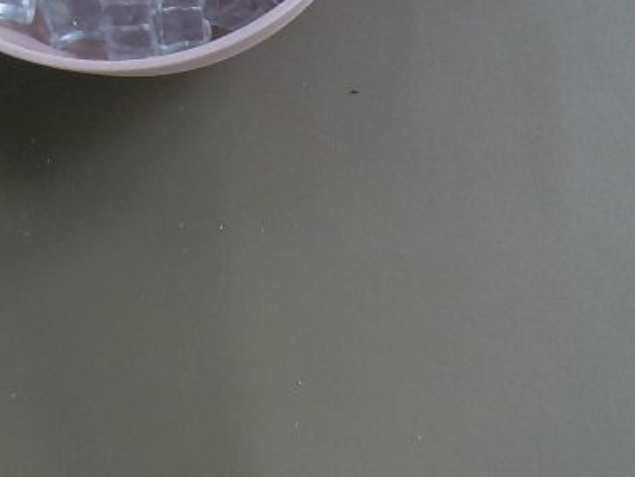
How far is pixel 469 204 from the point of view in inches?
13.72

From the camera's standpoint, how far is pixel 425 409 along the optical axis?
13.62 inches

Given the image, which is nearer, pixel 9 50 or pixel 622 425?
pixel 9 50

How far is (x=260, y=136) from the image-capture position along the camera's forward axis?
0.354 metres

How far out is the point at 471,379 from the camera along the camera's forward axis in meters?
0.346

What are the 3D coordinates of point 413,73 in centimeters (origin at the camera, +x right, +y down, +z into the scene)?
(4.3, -7.3, 35.2)

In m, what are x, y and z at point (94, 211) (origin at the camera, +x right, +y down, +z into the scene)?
(-0.101, -0.012, 0.357)

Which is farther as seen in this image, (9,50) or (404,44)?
(404,44)

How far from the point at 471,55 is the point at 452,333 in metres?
0.123

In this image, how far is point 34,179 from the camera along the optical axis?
35.9 centimetres

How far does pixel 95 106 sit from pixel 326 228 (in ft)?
0.386

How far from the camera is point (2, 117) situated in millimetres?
361

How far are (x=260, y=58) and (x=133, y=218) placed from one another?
9.1cm

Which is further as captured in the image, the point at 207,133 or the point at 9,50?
the point at 207,133

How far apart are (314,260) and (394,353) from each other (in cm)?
5.5

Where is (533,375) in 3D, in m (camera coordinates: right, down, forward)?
(0.096, 0.061, 0.344)

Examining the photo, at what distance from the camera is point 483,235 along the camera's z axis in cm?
34.8

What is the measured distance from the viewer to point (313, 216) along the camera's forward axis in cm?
35.2

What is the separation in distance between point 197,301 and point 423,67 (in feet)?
0.475

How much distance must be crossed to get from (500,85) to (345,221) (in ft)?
0.297

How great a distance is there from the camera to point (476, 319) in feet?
1.137
